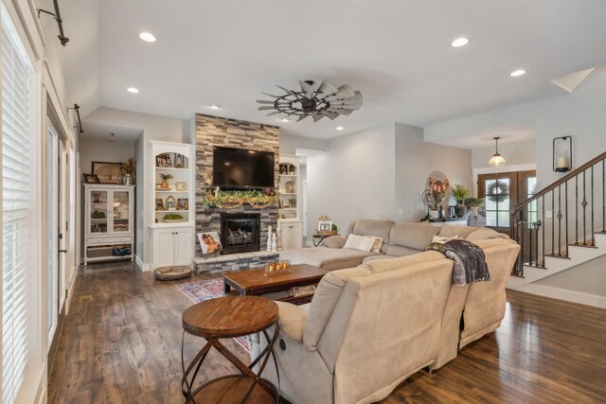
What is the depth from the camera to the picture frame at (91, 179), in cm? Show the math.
Opposite edges: (83, 178), (99, 179)
True size across the view ≈ 33.2 cm
Size in pixels = √((99 - 83)² + (179 - 178)²) = 16 px
Focal length ≈ 320 px
Depth = focal length × true size / size in pixels = 320 × 33.2 / 16 = 664.0 cm
